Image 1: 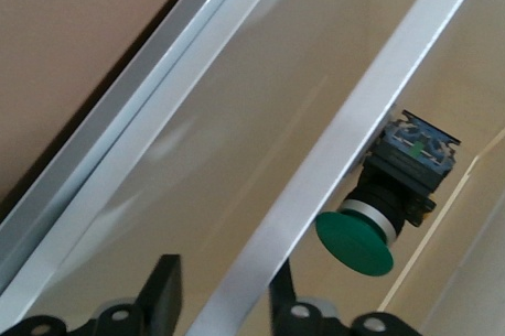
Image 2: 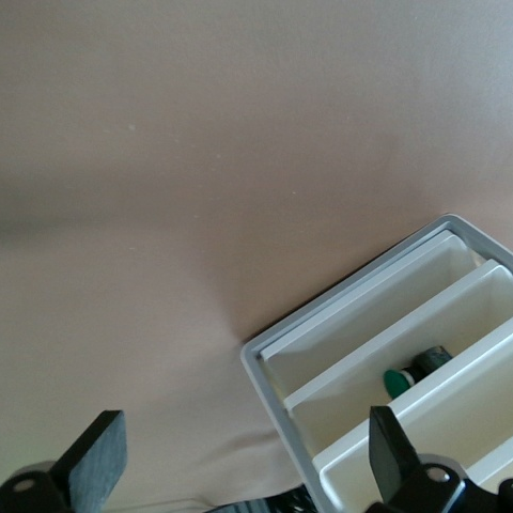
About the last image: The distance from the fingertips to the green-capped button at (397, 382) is 31.6 centimetres.
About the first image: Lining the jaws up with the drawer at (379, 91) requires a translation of 5.1 centimetres to the right and 7.2 centimetres up.
